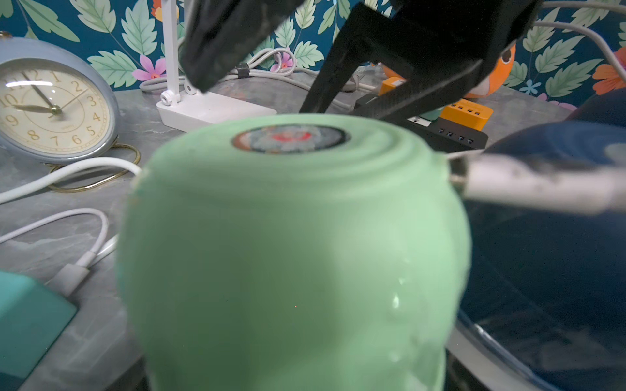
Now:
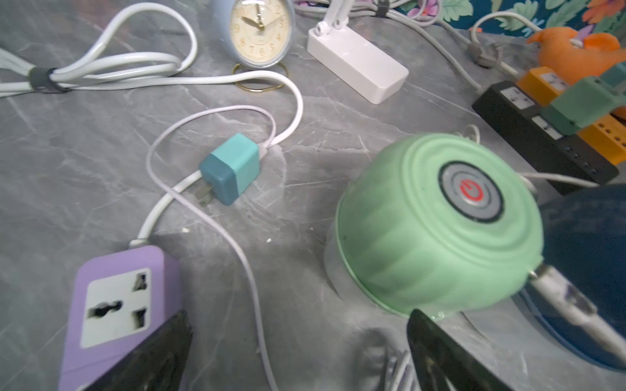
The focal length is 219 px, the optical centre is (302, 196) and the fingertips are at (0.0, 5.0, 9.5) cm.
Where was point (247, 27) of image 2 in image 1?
[33, 116]
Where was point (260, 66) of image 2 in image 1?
[77, 157]
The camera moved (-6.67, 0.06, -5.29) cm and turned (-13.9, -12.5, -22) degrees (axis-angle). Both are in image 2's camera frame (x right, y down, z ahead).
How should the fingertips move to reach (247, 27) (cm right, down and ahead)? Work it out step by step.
Same point in image 1: (33, 116)
Lens distortion: small
Corrected for the turn = (33, 116) rotated by (13.9, 12.5, 22) degrees = (149, -14)
Disparity in x = 149 - 247 = -98 px
Pixels from centre = 149 - 302 = -153 px
Depth = (focal length * move right - pixels from centre * move ahead) / disparity = (219 * (-6.67) - (-153) * (-5.29)) / (-98) = (-1460.73 - 809.37) / (-98) = -2270.1 / (-98) = 23.2 cm
Right of the camera ≈ -5.8 cm
Down from the camera ≈ -16.8 cm
Offset = (right, down, depth) - fingertips = (-5.8, -16.8, 23.2) - (0.0, 5.0, 9.5) = (-5.8, -21.8, 13.7) cm
Is that point where the fingertips would close? no
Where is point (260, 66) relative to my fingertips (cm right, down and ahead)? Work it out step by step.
Same point in image 1: (77, 157)
Lens distortion: small
Corrected for the turn = (77, 157) rotated by (13.9, 12.5, 22) degrees = (176, 41)
Disparity in x = 176 - 260 = -84 px
Pixels from centre = 176 - 302 = -126 px
Depth = (focal length * move right - pixels from centre * move ahead) / disparity = (219 * (-6.67) - (-126) * (-5.29)) / (-84) = (-1460.73 - 666.54) / (-84) = -2127.27 / (-84) = 25.3 cm
Right of the camera ≈ -4.9 cm
Down from the camera ≈ -14.0 cm
Offset = (right, down, depth) - fingertips = (-4.9, -14.0, 25.3) - (0.0, 5.0, 9.5) = (-4.9, -19.0, 15.8) cm
Is that point where the fingertips would close? no
